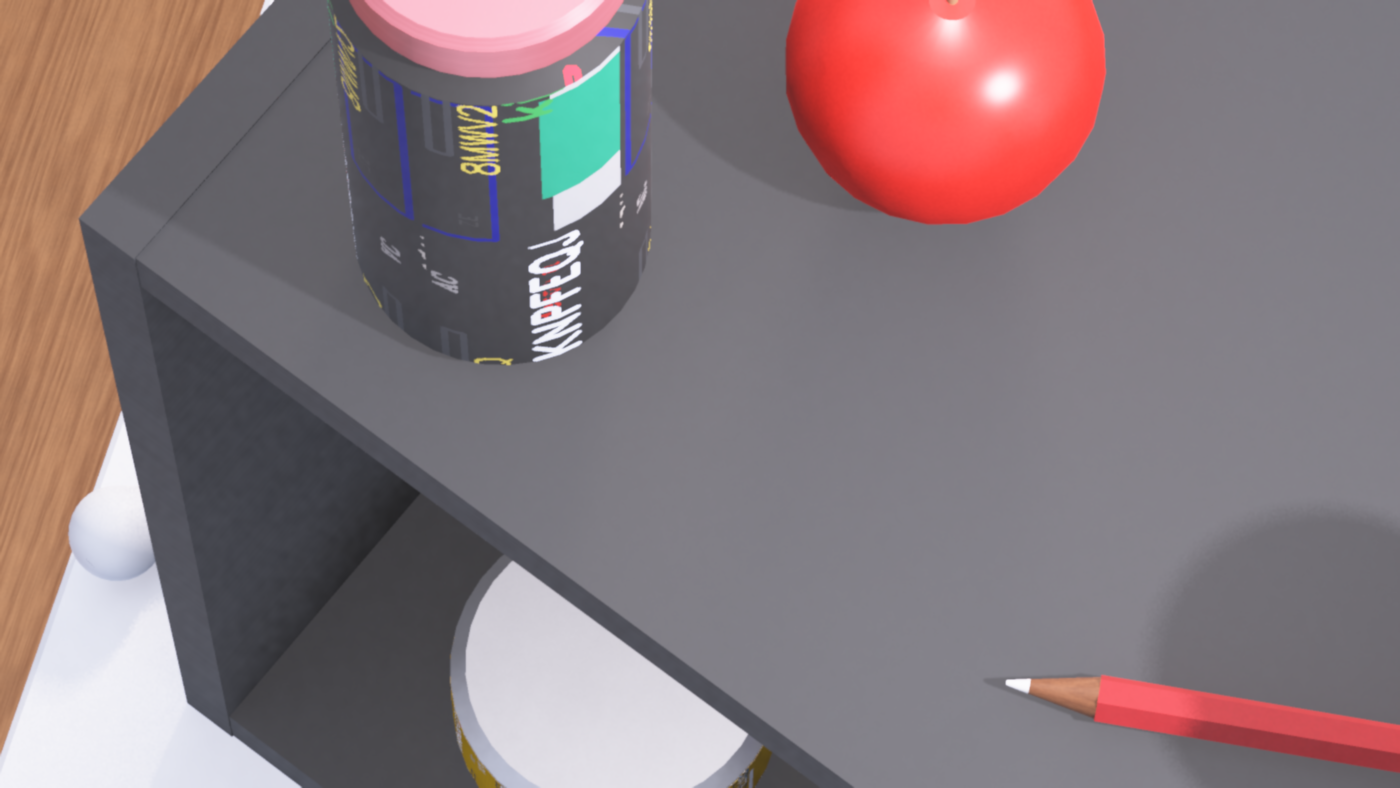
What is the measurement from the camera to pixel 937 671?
117.7cm

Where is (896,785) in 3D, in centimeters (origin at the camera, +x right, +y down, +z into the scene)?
(4.0, 8.0, 116.8)

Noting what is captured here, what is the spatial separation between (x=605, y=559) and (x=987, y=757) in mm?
89

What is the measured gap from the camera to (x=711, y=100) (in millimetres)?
1226

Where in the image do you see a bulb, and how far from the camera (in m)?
[112,534], 1.496 m

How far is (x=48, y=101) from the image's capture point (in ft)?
8.217

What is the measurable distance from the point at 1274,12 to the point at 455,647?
0.327 metres

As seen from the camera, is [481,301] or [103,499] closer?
[481,301]

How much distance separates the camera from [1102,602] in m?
1.183

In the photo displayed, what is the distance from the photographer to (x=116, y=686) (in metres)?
1.506

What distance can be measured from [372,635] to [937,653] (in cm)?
34.4

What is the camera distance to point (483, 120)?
3.555ft

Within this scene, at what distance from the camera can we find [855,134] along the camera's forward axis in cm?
117.3

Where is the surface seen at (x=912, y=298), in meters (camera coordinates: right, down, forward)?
(0.045, -0.020, 1.209)

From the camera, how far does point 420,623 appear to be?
4.911 ft

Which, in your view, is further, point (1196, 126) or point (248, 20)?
point (248, 20)

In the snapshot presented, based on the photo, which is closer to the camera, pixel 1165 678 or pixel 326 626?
pixel 1165 678

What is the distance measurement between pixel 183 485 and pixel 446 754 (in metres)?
0.174
